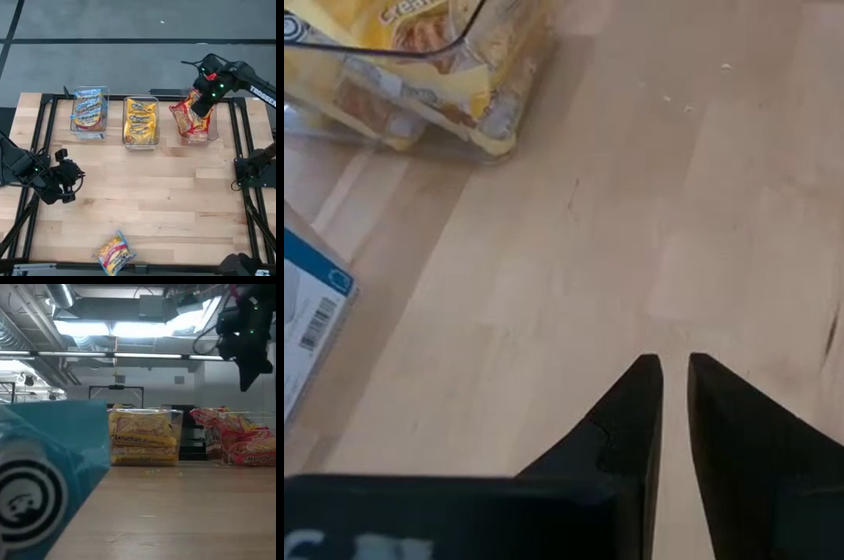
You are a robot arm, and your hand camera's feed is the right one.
Q1. What forward distance along the tool axis separates the fingertips from the yellow bin at <403, 62>?
A) 13 centimetres B) 27 centimetres C) 19 centimetres D) 9 centimetres
A1. C)

Q2. Left or right of the claw is the yellow bin at <403, 62>?
A) left B) right
A2. A)

